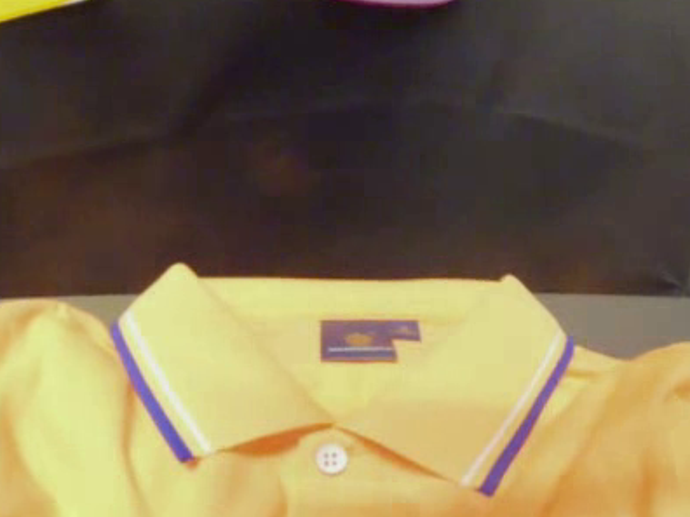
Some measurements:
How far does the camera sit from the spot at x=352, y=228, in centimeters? 65.7 centimeters.
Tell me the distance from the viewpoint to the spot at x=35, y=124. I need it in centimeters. 49.9 centimeters.
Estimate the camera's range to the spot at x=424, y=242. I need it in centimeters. 67.5 centimeters.
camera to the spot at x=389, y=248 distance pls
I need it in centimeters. 67.8 centimeters.
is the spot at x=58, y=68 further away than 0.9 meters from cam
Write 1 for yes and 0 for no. 0
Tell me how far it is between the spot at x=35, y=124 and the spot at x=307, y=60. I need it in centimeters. 28.0 centimeters.
